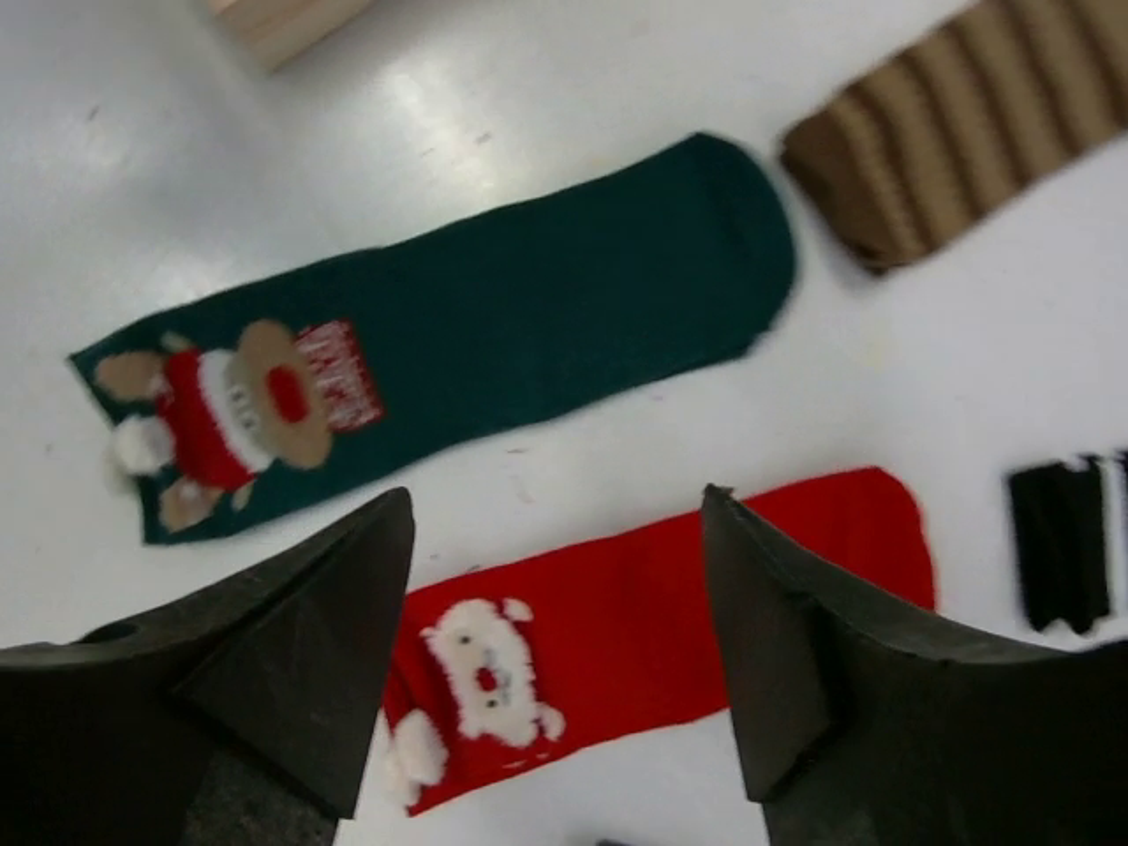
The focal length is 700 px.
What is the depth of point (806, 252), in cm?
28.6
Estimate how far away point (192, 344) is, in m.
0.251
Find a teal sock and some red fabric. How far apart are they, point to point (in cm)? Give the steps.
Teal sock: pixel (265, 397), depth ≈ 25.8 cm
Red fabric: pixel (617, 633), depth ≈ 28.3 cm
Gap across the image ≈ 16.4 cm
Depth gap = 28.3 − 25.8 = 2.5 cm
Distance = √(gap across the image² + depth gap²) = √(16.4² + 2.5²) = 16.6 cm
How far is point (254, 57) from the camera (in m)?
0.241
